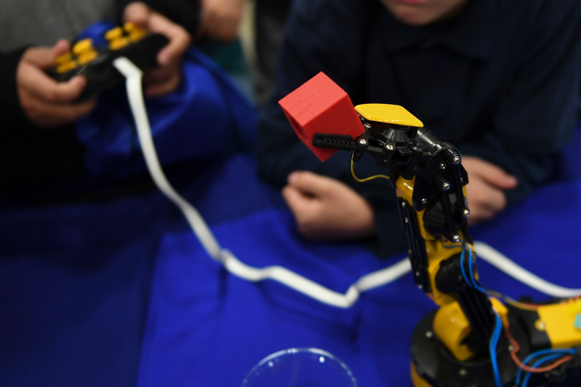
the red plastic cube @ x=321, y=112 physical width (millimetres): 46
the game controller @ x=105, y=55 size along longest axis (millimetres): 130
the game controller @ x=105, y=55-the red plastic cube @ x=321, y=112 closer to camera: red plastic cube
